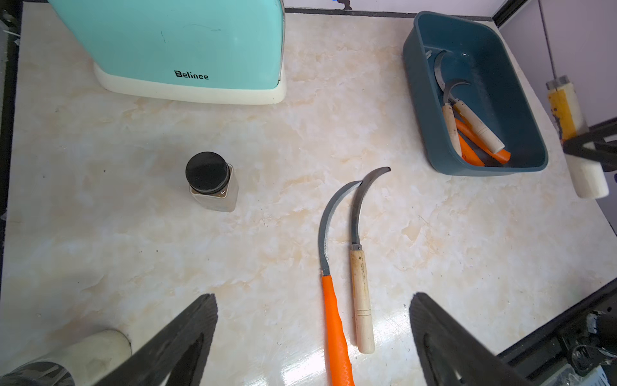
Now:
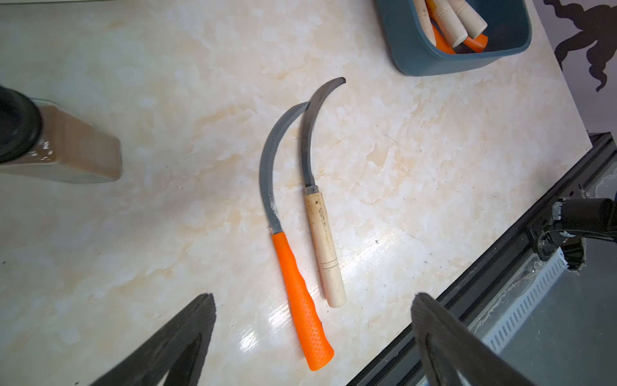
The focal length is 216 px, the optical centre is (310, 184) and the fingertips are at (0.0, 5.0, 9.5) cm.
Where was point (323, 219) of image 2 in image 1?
[363, 273]
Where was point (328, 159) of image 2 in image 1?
[371, 226]
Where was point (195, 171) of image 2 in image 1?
[278, 215]
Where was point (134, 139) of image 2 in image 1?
[246, 187]
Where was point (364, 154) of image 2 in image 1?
[400, 228]
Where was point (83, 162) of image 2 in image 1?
[228, 199]
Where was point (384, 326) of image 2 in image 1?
out of view
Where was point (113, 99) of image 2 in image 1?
[240, 160]
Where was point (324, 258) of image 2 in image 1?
[360, 306]
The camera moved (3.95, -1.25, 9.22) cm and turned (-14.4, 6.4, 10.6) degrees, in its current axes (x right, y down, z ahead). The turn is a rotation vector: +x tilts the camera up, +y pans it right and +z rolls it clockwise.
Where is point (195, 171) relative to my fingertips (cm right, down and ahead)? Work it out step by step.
In image 1: (278, 215)
Lens distortion: small
With the camera's turn undone = (278, 215) rotated by (14.4, -6.4, -10.6) degrees = (255, 168)
Parallax in x = 255 - 195 = 60 px
Pixels from centre = 255 - 310 = -55 px
Depth = (focal length * move right - pixels from centre * move ahead) / parallax = (216 * 3.95 - (-55) * 9.22) / 60 = (853.2 - (-507.1)) / 60 = 1360.3 / 60 = 22.7 cm
Right of the camera = (x - centre x) * depth / focal length = (195 - 310) * 22.7 / 216 = -12.1 cm
Down from the camera = (y - centre y) * depth / focal length = (171 - 184) * 22.7 / 216 = -1.4 cm
Offset = (right, down, depth) - fingertips = (-12.1, -1.4, 22.7) - (0.0, 5.0, 9.5) = (-12.1, -6.4, 13.2) cm
Is that point where the fingertips would close? no
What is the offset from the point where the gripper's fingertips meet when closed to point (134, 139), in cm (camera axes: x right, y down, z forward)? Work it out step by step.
In image 1: (246, 187)
Lens distortion: small
With the camera's turn undone = (246, 187) rotated by (14.4, -6.4, -10.6) degrees = (214, 146)
Parallax in x = 214 - 134 = 80 px
Pixels from centre = 214 - 310 = -96 px
Depth = (focal length * move right - pixels from centre * move ahead) / parallax = (216 * 3.95 - (-96) * 9.22) / 80 = (853.2 - (-885.12)) / 80 = 1738.32 / 80 = 21.7 cm
Right of the camera: about -17.7 cm
Down from the camera: about -4.3 cm
Offset = (right, down, depth) - fingertips = (-17.7, -4.3, 21.7) - (0.0, 5.0, 9.5) = (-17.7, -9.3, 12.2) cm
Is that point where the fingertips would close? no
